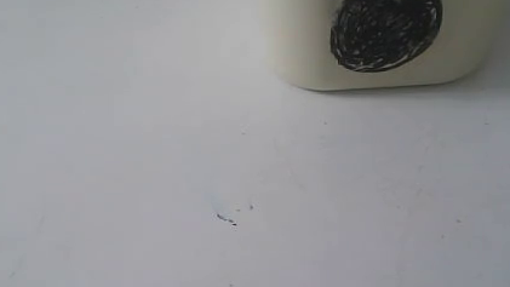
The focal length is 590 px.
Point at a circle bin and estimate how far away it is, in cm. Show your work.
Position in the image: (385, 24)
Opposite edges: (262, 15), (500, 15)
Apparent size = 500 − 262 = 238 px
Actual size ≈ 14.5 cm
Depth = focal length × actual size / apparent size = 590 × 14.5 / 238 = 35.9 cm
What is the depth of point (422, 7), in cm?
34.6
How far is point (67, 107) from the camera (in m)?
0.41
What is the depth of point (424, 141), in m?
0.36
